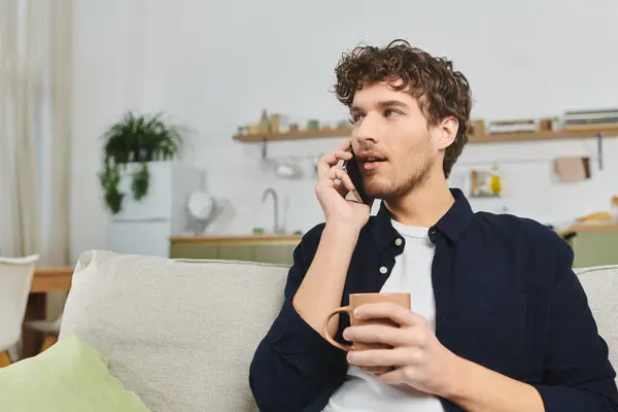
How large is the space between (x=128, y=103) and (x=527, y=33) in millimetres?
3211

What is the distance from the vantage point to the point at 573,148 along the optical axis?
4.65 meters

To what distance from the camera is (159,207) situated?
4.89m

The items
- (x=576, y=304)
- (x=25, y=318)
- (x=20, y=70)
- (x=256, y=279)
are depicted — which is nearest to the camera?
(x=576, y=304)

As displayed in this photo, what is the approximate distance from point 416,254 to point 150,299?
1.91 ft

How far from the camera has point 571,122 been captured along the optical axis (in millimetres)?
4488

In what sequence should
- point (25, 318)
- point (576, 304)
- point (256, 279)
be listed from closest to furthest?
point (576, 304)
point (256, 279)
point (25, 318)

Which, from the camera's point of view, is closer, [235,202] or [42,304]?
[42,304]

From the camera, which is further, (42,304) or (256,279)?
(42,304)

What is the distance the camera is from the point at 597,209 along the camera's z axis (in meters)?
4.59

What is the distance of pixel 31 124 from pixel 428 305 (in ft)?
14.5

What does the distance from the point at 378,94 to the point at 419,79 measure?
8 centimetres

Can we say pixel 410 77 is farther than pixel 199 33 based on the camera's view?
No

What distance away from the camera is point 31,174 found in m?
4.79

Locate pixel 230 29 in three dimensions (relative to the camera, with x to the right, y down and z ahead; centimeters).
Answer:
(-64, -144, 536)

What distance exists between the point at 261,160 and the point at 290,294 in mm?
4122

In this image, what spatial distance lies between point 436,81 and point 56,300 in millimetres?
4504

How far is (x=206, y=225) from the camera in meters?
5.23

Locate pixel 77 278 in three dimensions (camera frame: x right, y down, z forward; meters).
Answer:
(-0.52, 0.16, 1.49)

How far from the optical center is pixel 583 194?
4613mm

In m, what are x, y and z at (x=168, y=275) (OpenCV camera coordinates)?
(-0.31, 0.15, 1.43)

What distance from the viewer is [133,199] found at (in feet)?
16.1

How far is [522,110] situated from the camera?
186 inches
